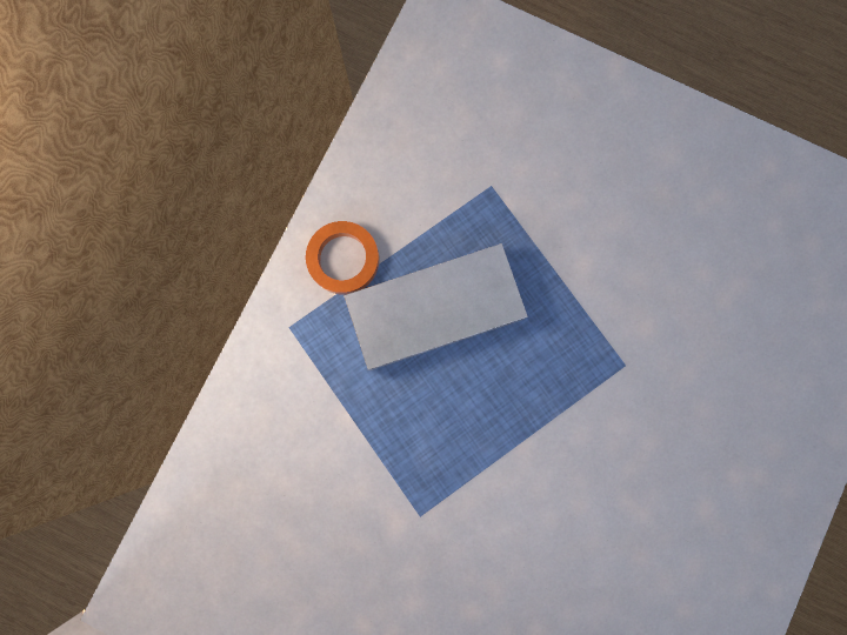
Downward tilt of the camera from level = 84 degrees
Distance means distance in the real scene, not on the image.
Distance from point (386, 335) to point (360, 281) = 9.9 centimetres
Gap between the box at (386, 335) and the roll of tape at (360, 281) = 0.7 centimetres
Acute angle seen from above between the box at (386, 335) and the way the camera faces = 71 degrees
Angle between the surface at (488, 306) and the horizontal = 0 degrees
